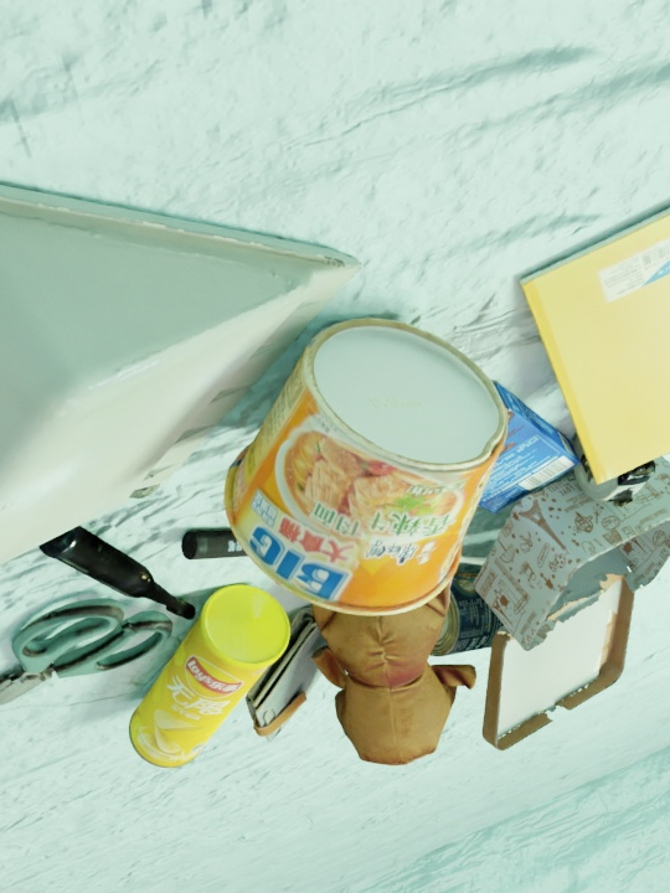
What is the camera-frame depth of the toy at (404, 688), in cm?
98.5
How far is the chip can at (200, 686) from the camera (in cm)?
94.9
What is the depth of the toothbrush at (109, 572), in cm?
78.5
